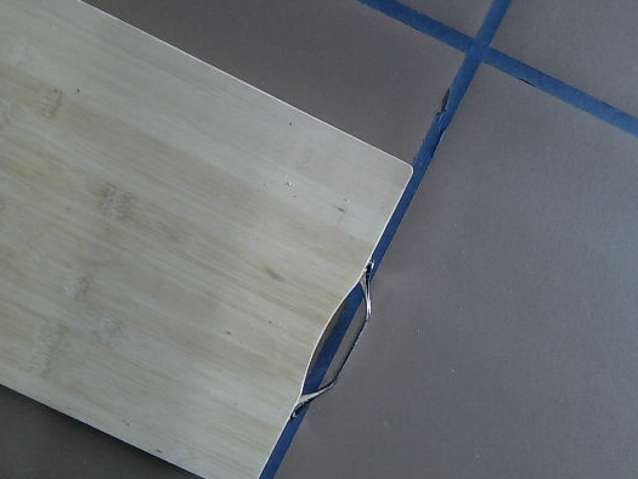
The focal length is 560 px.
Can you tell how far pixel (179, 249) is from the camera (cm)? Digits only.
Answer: 36
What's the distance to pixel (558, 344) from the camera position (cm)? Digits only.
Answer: 38
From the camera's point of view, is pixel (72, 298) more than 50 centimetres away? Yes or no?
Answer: no
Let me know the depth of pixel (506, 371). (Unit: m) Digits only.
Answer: 0.38
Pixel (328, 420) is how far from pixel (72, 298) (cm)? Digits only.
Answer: 19
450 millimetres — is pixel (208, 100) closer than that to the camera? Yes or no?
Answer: yes
